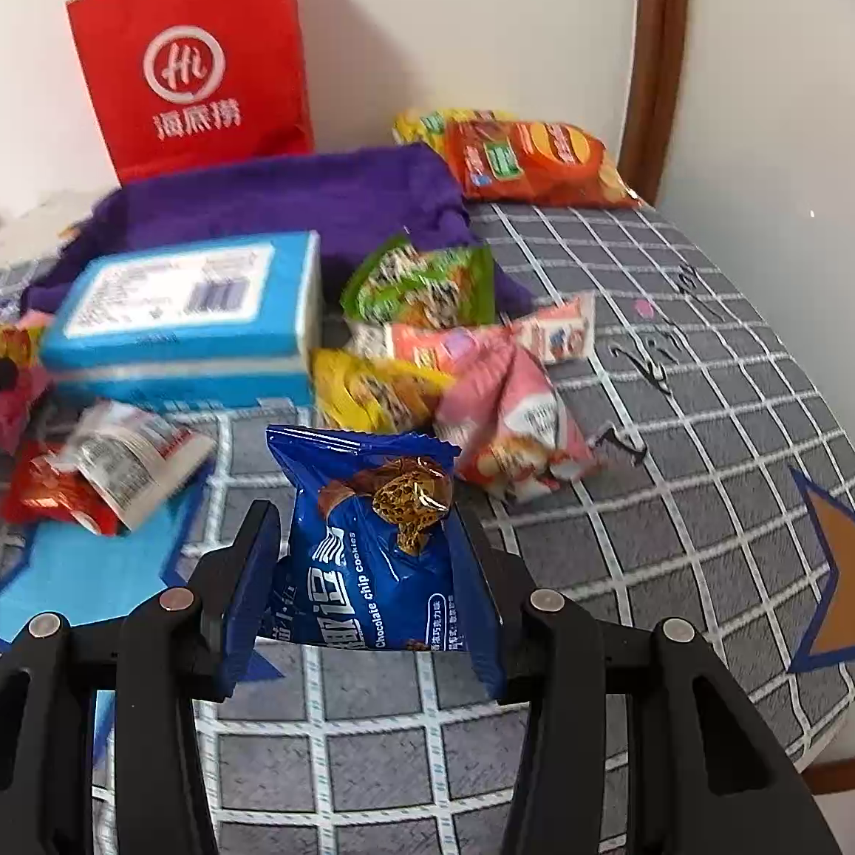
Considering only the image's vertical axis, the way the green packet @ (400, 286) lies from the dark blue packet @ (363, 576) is up.
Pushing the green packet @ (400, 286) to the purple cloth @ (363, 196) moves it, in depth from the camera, farther
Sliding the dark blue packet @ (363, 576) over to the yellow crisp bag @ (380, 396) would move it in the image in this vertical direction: up.
